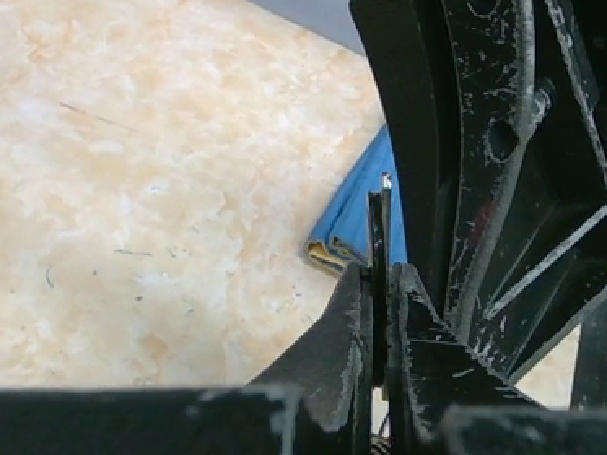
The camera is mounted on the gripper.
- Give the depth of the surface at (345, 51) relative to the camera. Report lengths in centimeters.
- 70.4 cm
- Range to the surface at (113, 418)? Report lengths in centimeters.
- 3.5 cm
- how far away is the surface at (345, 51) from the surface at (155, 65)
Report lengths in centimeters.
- 21.3 cm
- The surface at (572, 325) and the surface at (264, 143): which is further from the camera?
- the surface at (264, 143)
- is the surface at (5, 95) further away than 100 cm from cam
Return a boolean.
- false
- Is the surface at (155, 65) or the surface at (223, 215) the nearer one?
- the surface at (223, 215)
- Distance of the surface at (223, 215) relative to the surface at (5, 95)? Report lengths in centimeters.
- 20.6 cm
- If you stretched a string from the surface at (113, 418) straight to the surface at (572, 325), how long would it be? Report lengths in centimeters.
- 15.9 cm
